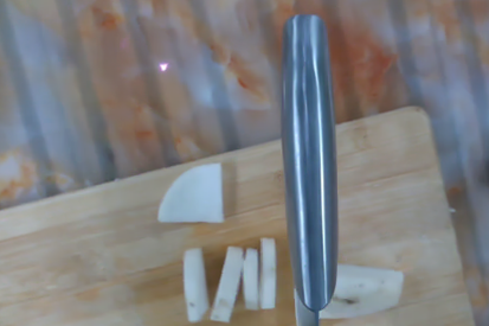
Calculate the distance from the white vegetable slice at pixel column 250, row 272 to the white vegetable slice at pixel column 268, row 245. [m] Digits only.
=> 0.026
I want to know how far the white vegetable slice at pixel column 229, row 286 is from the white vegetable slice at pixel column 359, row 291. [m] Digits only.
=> 0.074
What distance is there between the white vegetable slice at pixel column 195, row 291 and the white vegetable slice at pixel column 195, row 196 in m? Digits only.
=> 0.057
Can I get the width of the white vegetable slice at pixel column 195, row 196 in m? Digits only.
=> 0.033
